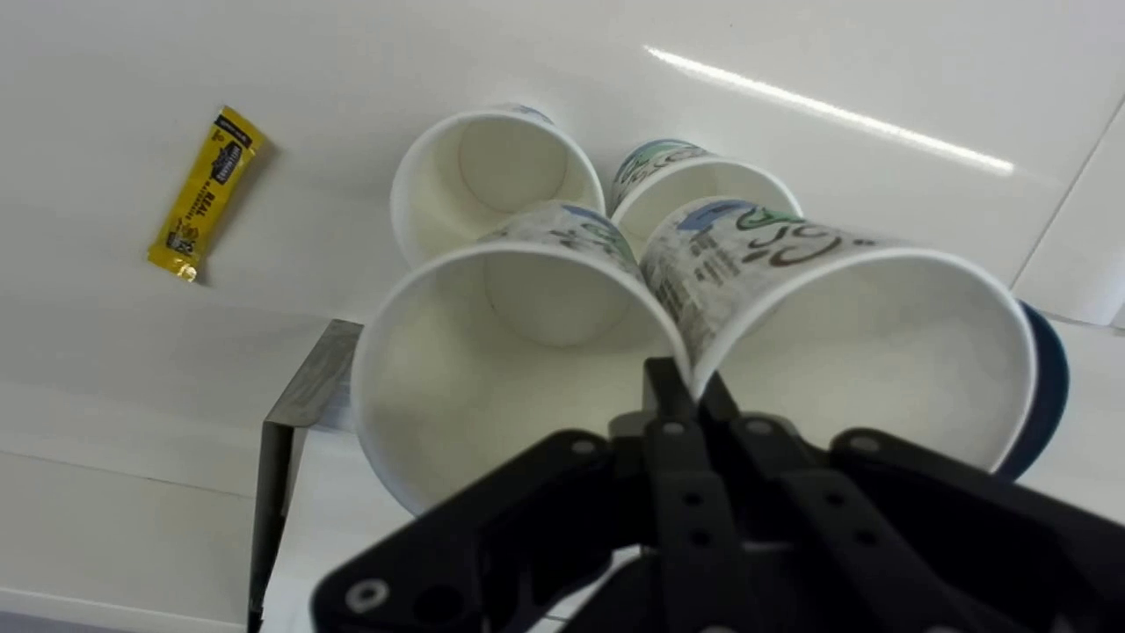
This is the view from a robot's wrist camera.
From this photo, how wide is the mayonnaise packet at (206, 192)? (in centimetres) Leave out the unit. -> 2.7
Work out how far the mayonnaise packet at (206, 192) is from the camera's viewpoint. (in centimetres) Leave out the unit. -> 36.3
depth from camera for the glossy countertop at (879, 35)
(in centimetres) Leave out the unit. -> 33.8
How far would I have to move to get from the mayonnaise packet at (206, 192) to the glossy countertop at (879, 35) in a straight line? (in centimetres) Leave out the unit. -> 37.5
